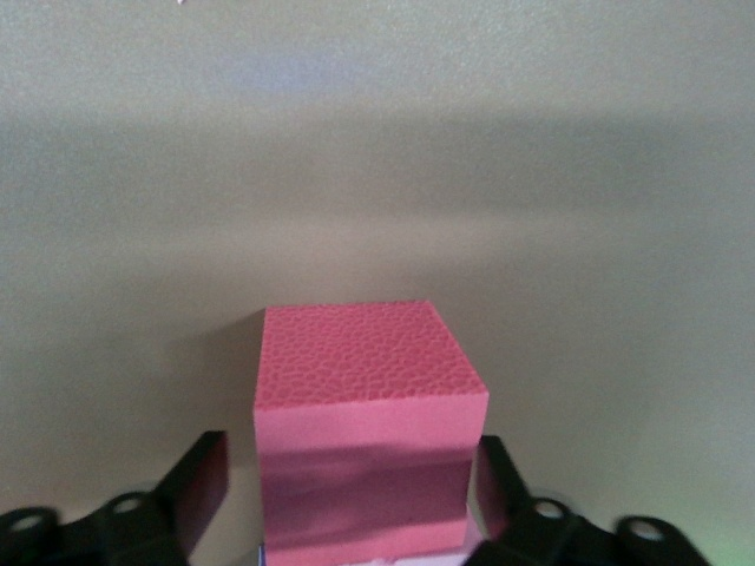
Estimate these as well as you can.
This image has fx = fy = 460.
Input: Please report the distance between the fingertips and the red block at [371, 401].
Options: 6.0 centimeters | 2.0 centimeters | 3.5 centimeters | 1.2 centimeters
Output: 6.0 centimeters
